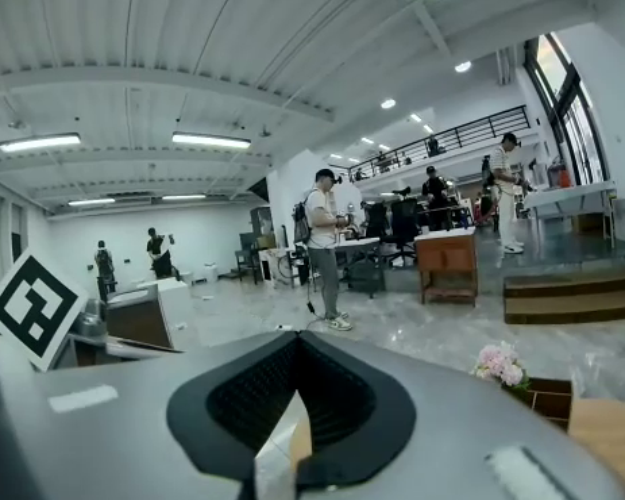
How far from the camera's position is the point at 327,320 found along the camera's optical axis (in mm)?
2134

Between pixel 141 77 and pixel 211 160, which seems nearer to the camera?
pixel 141 77

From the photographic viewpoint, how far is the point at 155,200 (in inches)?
167.51

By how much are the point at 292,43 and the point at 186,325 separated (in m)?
3.502

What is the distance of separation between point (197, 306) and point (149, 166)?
9.564 ft

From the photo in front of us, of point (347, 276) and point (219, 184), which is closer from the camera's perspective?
point (347, 276)

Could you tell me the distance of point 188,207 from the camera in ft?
15.229

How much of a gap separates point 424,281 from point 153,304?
2556 mm

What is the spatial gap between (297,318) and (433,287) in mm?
1620

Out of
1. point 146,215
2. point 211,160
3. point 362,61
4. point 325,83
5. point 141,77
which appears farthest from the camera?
point 146,215

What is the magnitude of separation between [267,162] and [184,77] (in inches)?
106.29

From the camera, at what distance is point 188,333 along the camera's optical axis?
218.7cm

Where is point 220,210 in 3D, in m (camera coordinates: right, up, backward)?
(-2.417, 1.034, -4.990)

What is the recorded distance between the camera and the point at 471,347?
3.910ft

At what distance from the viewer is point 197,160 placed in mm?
3144

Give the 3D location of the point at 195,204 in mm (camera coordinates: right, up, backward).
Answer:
(-3035, 1144, -4704)

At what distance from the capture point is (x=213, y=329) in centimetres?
227.8

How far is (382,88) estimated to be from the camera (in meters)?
2.108

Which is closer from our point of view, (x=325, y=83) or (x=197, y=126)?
(x=325, y=83)

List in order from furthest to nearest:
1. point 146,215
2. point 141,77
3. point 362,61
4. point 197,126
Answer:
1. point 146,215
2. point 197,126
3. point 362,61
4. point 141,77

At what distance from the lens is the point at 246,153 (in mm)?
3696

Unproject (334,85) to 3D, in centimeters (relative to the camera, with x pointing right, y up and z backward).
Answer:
(30.3, 205.5, -211.6)

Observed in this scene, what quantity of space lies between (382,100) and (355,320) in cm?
270.2
